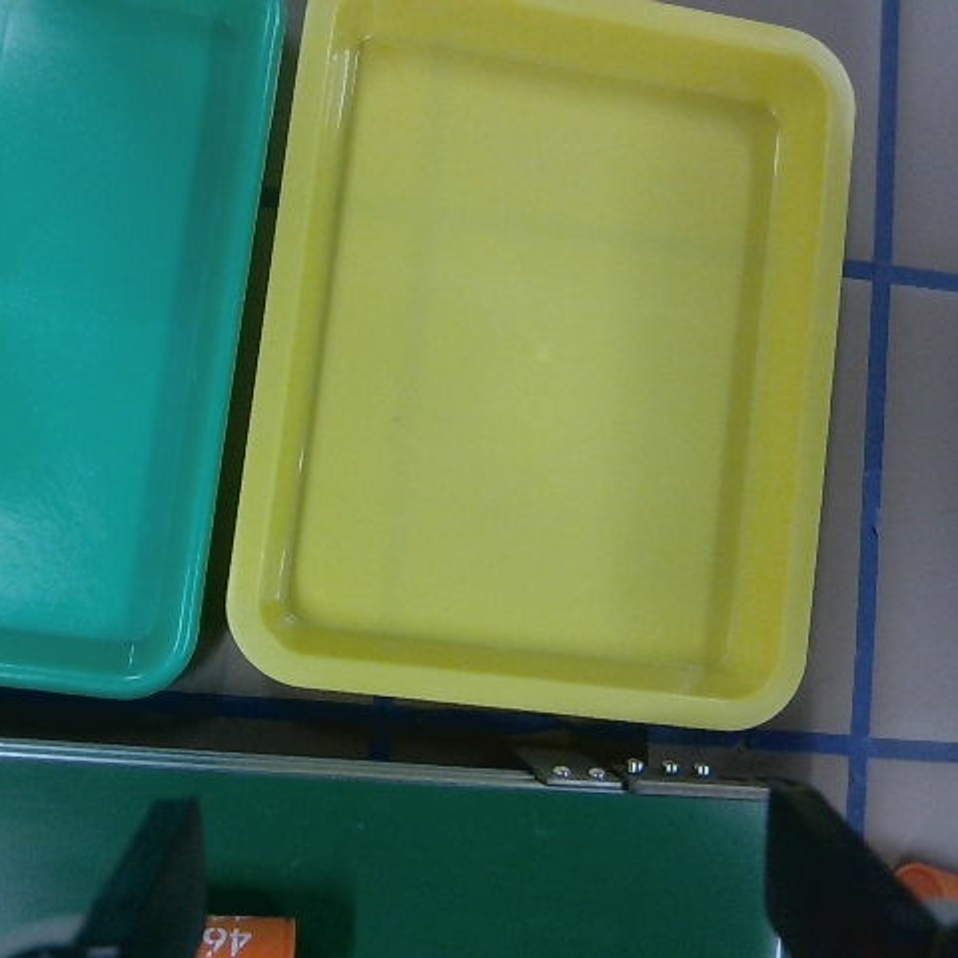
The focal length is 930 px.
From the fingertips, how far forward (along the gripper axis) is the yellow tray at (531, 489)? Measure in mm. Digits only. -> 287
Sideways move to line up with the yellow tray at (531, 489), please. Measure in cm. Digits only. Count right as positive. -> 4.6
